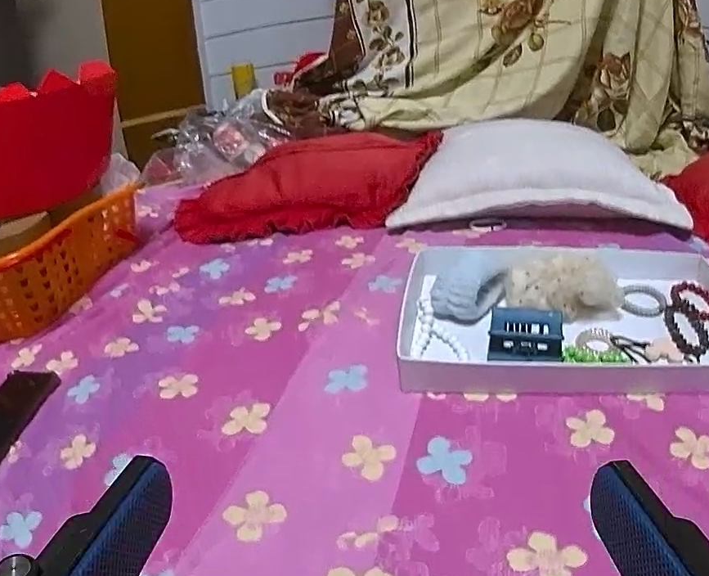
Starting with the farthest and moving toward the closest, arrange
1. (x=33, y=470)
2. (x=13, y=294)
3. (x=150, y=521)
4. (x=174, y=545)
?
(x=13, y=294) > (x=33, y=470) > (x=174, y=545) > (x=150, y=521)

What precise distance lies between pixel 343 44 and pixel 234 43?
0.405m

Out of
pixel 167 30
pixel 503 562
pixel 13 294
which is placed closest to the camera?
pixel 503 562

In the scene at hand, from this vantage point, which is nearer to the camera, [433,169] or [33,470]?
[33,470]

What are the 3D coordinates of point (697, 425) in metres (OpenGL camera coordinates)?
(0.259, -0.099, -0.308)

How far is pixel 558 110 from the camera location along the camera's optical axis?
1.085 meters

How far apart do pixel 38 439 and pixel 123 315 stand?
208 millimetres

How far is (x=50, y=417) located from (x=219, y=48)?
4.177 feet

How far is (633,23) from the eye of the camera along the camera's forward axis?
95.1 centimetres

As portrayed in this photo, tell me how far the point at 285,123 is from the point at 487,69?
0.492 m

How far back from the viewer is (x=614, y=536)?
0.296 feet

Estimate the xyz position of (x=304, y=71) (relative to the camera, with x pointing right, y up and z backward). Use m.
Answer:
(-0.130, 0.550, -1.196)

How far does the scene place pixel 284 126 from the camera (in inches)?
43.78

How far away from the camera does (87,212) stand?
590 millimetres

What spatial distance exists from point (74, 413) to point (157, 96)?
51.58 inches

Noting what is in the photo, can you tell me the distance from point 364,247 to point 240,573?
46.2 cm

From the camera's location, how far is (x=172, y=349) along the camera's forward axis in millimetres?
486

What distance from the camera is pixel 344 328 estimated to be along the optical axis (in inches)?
19.06

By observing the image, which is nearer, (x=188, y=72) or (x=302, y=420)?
(x=302, y=420)

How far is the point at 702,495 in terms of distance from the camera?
0.252 metres

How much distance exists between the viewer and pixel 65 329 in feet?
1.752

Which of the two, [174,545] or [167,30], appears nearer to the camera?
[174,545]

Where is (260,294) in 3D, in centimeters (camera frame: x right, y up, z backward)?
(-10.7, -0.7, -56.9)
